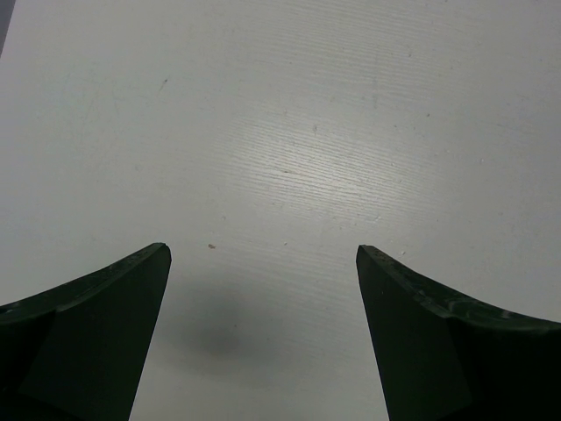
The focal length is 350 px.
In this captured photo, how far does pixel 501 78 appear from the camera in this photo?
340 millimetres

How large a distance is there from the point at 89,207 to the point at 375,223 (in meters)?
0.281

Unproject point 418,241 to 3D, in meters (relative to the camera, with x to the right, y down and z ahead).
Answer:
(0.141, 0.027, 0.335)

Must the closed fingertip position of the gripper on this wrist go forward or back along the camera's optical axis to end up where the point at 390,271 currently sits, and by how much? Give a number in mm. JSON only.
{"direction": "back", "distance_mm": 38}

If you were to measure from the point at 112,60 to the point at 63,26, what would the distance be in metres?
0.062

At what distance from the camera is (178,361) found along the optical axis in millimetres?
332

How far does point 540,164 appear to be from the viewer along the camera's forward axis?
0.337 m

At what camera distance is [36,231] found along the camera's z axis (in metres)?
0.336

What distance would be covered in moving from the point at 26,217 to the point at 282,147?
262mm

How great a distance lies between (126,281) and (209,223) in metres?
0.227

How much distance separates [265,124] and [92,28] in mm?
201

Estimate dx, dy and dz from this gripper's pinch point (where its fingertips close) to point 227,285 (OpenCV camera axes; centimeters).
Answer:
(-4.0, 5.3, 18.4)

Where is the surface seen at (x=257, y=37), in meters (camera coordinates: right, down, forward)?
(-0.017, -0.176, 0.342)

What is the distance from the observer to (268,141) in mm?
338

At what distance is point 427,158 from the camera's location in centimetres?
33.7

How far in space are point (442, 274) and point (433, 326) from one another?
287 millimetres

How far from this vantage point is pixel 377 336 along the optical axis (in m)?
0.123

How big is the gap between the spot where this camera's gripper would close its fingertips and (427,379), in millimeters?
83

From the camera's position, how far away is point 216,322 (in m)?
0.333

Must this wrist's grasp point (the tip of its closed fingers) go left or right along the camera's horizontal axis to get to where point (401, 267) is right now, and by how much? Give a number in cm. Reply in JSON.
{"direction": "right", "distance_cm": 4.8}

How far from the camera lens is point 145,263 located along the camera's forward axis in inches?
4.88

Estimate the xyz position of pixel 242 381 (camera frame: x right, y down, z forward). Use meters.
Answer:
(-0.030, 0.161, 0.331)
